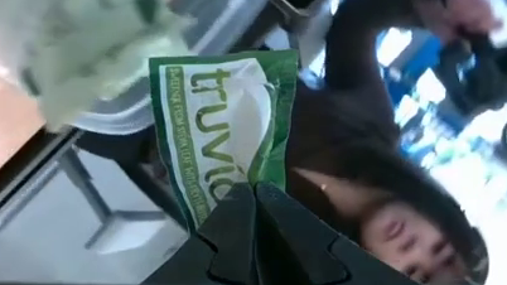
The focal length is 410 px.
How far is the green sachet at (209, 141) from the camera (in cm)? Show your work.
Actual span ≈ 3.3 cm
Edges: (159, 145), (287, 136)
Span in pixels = √((287 − 159)² + (145 − 136)²) = 128 px
Depth = focal length × actual span ÷ span in pixels = 410 × 3.3 ÷ 128 = 10.6 cm
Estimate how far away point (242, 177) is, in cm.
10.5
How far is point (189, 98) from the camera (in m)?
0.10
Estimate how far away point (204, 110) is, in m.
0.10
